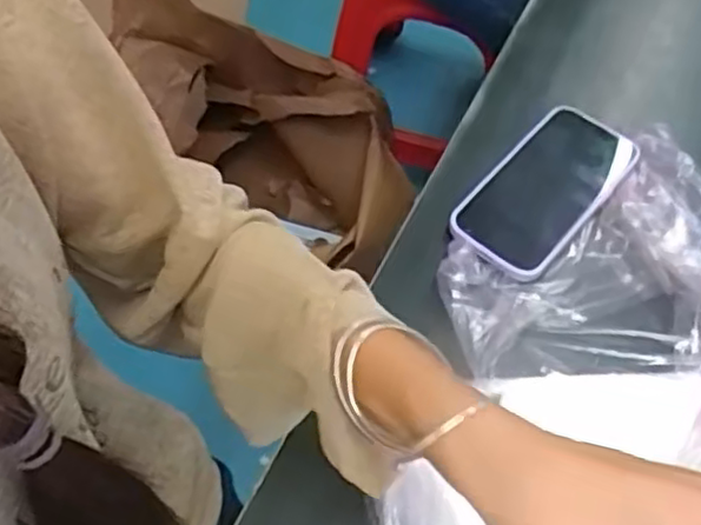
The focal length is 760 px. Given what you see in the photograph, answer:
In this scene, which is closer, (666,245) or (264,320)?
(264,320)

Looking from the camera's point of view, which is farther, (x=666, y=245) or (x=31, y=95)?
(x=666, y=245)

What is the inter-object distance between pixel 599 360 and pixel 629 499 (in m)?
0.250

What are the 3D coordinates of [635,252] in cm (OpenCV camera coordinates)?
(19.6, -0.7, 52.0)

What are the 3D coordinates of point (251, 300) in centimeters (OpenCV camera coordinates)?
(-4.9, 1.9, 37.3)

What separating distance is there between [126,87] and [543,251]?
0.307 meters

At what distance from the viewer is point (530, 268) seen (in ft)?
1.691

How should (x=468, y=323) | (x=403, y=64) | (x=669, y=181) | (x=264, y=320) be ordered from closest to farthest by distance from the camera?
(x=264, y=320) < (x=468, y=323) < (x=669, y=181) < (x=403, y=64)

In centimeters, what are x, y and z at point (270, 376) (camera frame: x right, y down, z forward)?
(-3.8, 5.4, 35.8)

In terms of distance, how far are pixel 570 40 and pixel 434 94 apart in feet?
3.184

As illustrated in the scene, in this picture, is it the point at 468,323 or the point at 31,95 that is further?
the point at 468,323

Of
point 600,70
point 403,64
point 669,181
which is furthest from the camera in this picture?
point 403,64

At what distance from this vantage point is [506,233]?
1.740 feet

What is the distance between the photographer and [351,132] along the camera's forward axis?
120.1 cm

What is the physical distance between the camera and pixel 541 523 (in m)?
0.253

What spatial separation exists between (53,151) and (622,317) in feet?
1.177

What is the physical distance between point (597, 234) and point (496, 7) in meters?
0.565

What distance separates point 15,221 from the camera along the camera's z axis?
0.294 metres

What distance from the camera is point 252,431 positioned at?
0.415m

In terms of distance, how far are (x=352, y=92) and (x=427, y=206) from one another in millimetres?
618

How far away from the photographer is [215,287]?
38.6cm

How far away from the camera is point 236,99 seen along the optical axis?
130.1 cm

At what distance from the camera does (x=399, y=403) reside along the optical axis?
11.92 inches
